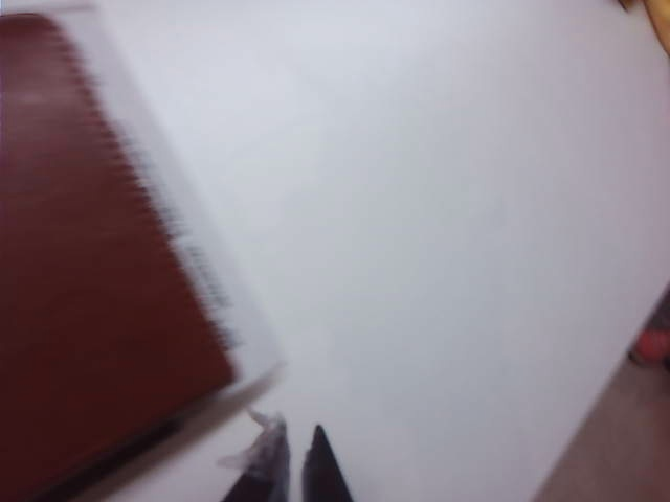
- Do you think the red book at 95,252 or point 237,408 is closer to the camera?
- the red book at 95,252
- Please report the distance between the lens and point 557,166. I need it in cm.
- 38 cm
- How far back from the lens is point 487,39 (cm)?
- 36 cm
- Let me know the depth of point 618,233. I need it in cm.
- 40 cm
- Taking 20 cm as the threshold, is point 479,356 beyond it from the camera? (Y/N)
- Y
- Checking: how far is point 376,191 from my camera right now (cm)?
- 28 cm
